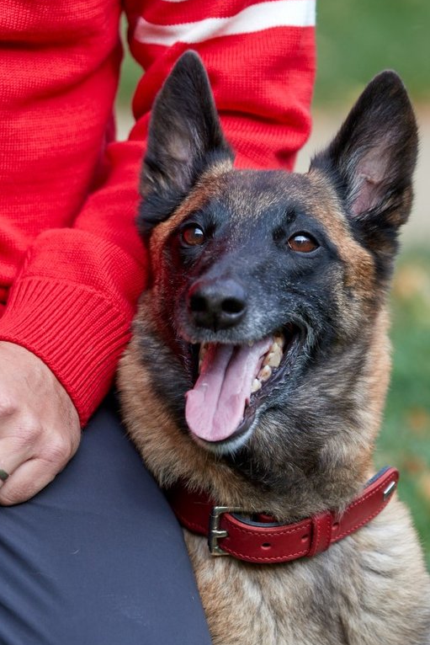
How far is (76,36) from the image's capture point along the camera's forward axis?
254 centimetres

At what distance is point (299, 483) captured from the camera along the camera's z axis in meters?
2.46

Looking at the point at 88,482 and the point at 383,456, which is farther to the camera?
the point at 383,456

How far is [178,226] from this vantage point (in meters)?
2.51

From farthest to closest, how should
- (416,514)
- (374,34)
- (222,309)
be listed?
(374,34), (416,514), (222,309)

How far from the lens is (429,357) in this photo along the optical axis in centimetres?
531

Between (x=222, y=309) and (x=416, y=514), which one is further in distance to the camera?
(x=416, y=514)

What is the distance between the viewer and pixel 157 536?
7.72 feet

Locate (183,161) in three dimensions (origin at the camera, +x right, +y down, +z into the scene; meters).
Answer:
(-0.06, -0.31, 2.65)

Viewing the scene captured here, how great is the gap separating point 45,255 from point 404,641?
3.03 ft

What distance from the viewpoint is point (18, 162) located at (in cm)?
252

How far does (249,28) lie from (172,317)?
2.00ft

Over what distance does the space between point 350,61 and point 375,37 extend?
0.55 metres

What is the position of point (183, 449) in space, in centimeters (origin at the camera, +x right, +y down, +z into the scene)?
(-5, 22, 246)

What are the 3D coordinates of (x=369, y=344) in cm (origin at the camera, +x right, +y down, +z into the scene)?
(29, 4, 257)

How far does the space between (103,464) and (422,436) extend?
2289 mm

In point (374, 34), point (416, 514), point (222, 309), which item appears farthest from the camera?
point (374, 34)

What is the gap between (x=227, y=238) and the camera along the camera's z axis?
243cm

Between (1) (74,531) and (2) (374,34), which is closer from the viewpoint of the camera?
(1) (74,531)

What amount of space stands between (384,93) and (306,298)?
16.8 inches

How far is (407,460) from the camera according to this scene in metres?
4.25

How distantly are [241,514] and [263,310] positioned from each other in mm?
382

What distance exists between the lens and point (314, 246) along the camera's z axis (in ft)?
8.18
